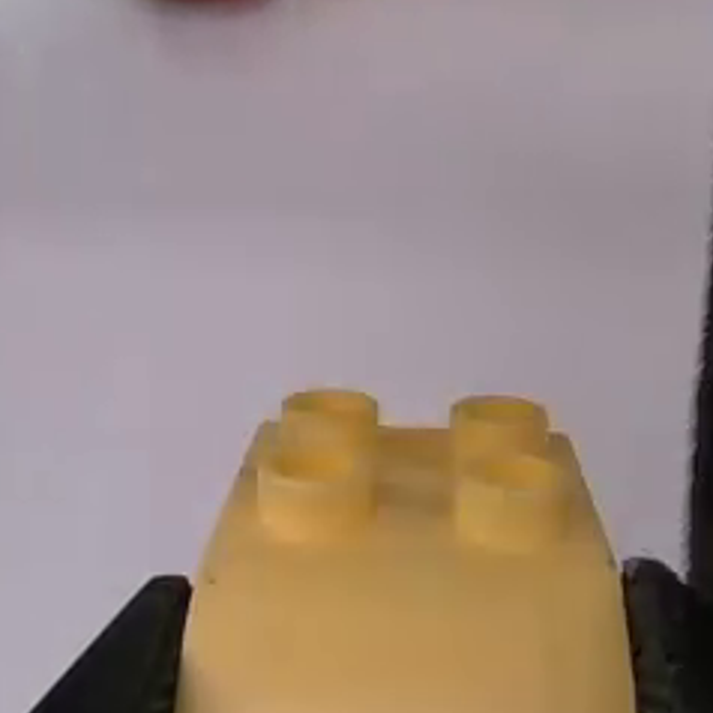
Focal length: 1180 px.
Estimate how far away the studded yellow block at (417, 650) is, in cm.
8.3
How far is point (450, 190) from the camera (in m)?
0.401
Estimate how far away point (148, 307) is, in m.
0.384
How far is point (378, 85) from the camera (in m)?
0.437
